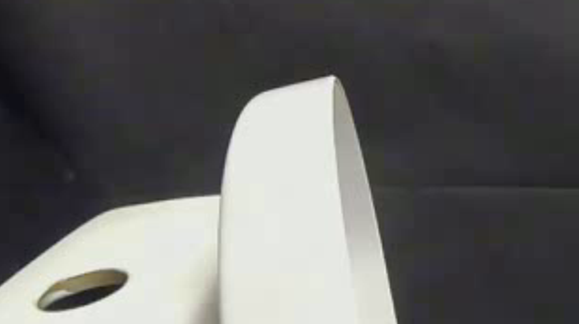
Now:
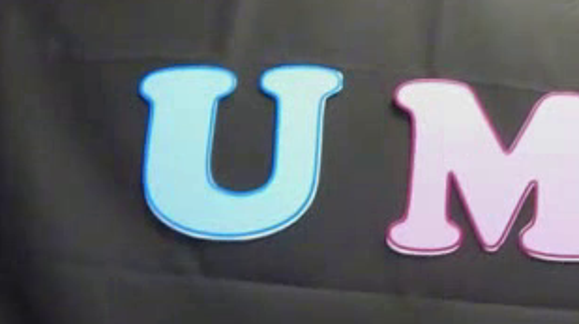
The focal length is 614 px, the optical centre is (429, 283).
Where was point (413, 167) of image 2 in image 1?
out of view
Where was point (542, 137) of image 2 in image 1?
out of view
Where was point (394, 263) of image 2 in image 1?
out of view
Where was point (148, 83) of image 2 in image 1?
out of view
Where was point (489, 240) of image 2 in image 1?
out of view
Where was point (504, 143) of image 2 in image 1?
out of view
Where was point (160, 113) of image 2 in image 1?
out of view
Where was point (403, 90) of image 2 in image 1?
out of view
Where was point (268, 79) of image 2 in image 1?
out of view
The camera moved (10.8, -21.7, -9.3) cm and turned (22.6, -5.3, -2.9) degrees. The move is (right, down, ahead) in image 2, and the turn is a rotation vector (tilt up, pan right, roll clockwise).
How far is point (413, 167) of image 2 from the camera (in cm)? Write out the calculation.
Match in image 1: out of view, so can't triangulate
Depth by eye: about 93.1 cm
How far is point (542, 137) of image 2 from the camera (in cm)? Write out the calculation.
Match in image 1: out of view, so can't triangulate
Depth by eye: about 95.6 cm
